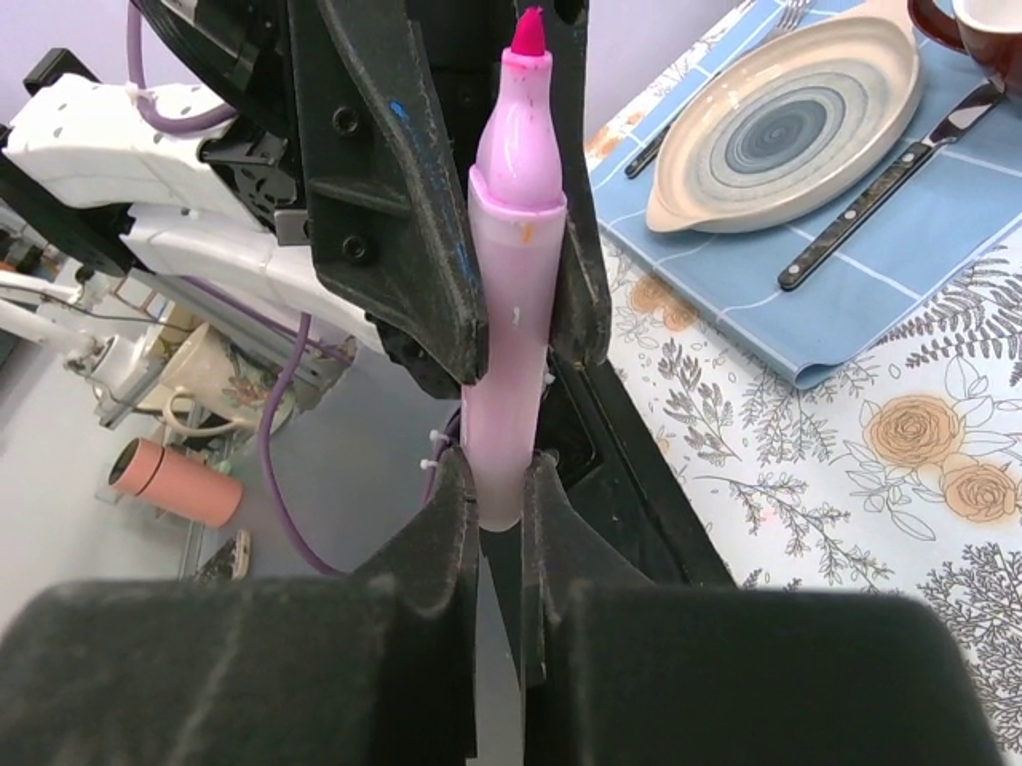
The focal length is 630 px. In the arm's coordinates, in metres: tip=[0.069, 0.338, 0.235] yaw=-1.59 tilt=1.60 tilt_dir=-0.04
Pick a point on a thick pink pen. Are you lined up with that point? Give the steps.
Thick pink pen: pixel (516, 195)
Going straight down, the gripper lands at: (825, 692)
Offset right in the picture ≈ 0.047 m, after correcting for the viewing angle (in raw pixels, the point is left of the landing spot)
Offset up in the picture ≈ 0.001 m
Picture right, in the arm's axes = (cos(yaw), sin(yaw)) = (cos(-1.59), sin(-1.59)) = (-0.019, -1.000)
Picture up, in the arm's axes = (-sin(yaw), cos(yaw)) = (1.000, -0.019)
Move = offset right × picture right + offset up × picture up = 0.047 × (-0.019, -1.000) + 0.001 × (1.000, -0.019) = (0.000, -0.047) m
Goal = tip + move = (0.069, 0.338) + (0.000, -0.047) = (0.069, 0.291) m
Length of the move = √(0.000² + (-0.047)²) = 0.047 m
Lined up (within 0.02 m)? 0.047 ≥ 0.02, so no
